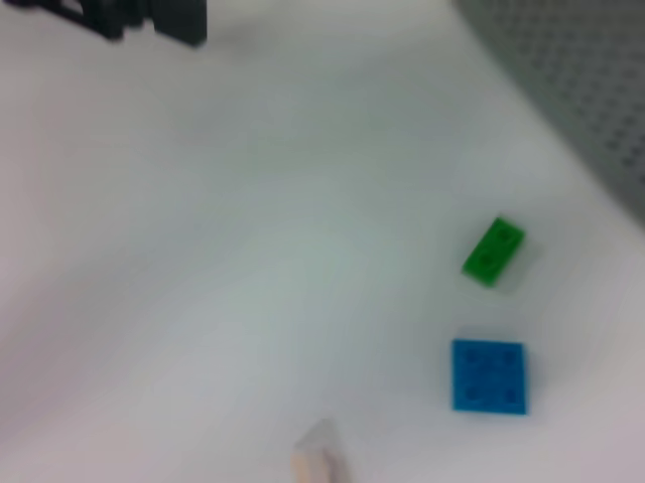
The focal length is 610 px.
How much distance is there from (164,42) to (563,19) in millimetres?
225

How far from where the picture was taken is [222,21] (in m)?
0.364

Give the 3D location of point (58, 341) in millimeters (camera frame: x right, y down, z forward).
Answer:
(-133, 49, 304)

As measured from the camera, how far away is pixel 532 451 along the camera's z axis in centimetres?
26.7

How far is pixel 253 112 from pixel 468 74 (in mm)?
119

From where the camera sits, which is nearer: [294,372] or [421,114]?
[294,372]

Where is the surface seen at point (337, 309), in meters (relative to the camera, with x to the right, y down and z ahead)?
(0.004, 0.032, 0.296)

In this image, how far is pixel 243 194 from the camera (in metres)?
0.322

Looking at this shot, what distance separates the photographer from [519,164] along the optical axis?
31.3cm

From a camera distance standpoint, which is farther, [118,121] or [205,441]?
[118,121]

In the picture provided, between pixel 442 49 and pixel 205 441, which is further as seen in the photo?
pixel 442 49

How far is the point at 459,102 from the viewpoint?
0.329m

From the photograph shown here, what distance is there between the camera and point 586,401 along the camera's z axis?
0.890ft

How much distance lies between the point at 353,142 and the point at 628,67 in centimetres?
13.8

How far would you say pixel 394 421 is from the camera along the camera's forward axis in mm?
276

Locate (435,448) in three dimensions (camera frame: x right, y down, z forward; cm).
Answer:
(4.7, 9.1, 27.0)

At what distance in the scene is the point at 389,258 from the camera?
11.91 inches

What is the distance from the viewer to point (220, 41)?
0.359 m

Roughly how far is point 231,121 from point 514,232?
6.41 inches

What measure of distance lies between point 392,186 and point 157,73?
0.154 m

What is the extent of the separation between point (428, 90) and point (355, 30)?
58 millimetres
